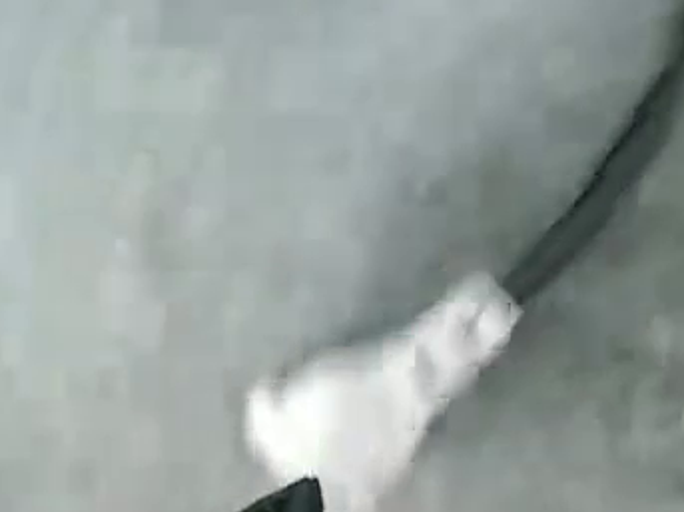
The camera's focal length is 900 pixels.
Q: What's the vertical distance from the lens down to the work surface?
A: The camera is at 127 mm.
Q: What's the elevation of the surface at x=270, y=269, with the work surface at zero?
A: It's 0 mm up.
